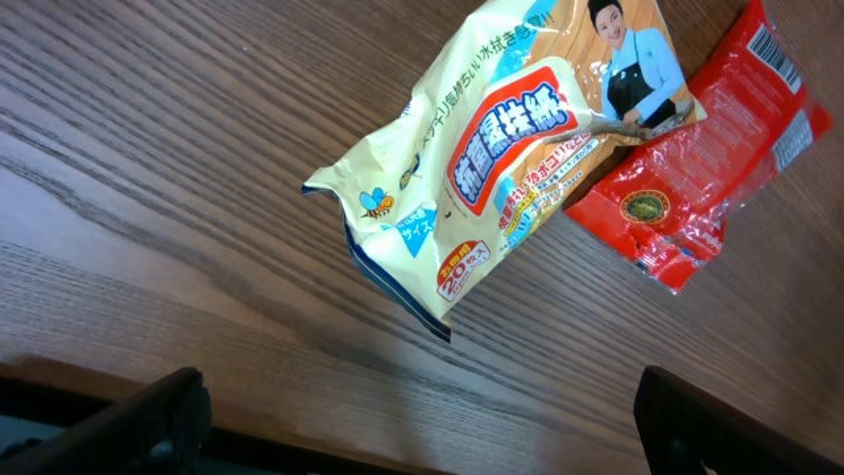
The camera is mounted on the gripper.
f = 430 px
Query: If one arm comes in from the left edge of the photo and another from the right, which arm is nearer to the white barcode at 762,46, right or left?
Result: right
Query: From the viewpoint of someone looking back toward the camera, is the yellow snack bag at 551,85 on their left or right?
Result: left
